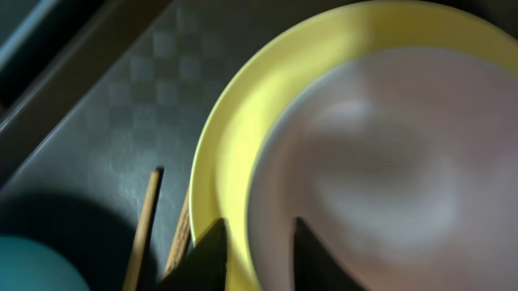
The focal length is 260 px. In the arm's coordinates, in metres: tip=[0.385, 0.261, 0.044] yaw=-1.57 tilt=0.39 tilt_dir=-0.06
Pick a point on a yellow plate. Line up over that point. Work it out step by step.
Yellow plate: at (364, 27)
Spot straight below the gripper: (254, 210)
Offset right in the picture ≈ 0.048 m
Offset up in the picture ≈ 0.086 m
Picture right, in the arm's axes = (cos(yaw), sin(yaw)) = (cos(-1.57), sin(-1.57)) = (0.001, -1.000)
Picture up, in the arm's axes = (-sin(yaw), cos(yaw)) = (1.000, 0.001)
Move = offset right · picture right + offset up · picture up = 0.048 · (0.001, -1.000) + 0.086 · (1.000, 0.001) = (0.086, -0.048) m
Target = tip + move = (0.385, 0.261) + (0.086, -0.048) = (0.471, 0.213) m
Distance to move = √(0.086² + (-0.048)²) = 0.098 m
Lined up before moving (within 0.02 m)? 0.098 ≥ 0.02, so no
